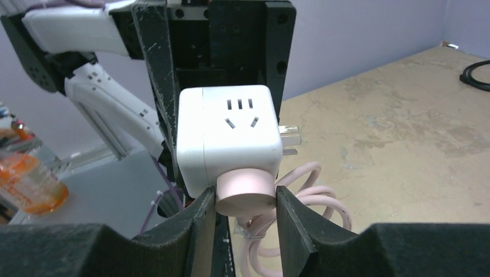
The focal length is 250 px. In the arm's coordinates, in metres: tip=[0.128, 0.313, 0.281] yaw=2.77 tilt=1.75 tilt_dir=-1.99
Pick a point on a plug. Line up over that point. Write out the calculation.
Plug: at (229, 135)
Where the gripper would land: (246, 186)
Error right in the picture ≈ 0.000 m
Error up in the picture ≈ 0.006 m
Picture right, in the arm's axes = (cos(yaw), sin(yaw)) = (cos(2.77), sin(2.77)) = (-0.932, 0.363)
Picture up, in the arm's axes = (-sin(yaw), cos(yaw)) = (-0.363, -0.932)
Move = error right × picture right + error up × picture up = 0.000 × (-0.932, 0.363) + 0.006 × (-0.363, -0.932) = (-0.002, -0.006) m
New position = tip + move = (0.128, 0.313) + (-0.002, -0.006) = (0.126, 0.307) m
Length of the move = √((-0.002)² + (-0.006)²) = 0.006 m
Lined up already (within 0.02 m)? 0.006 < 0.02, so yes
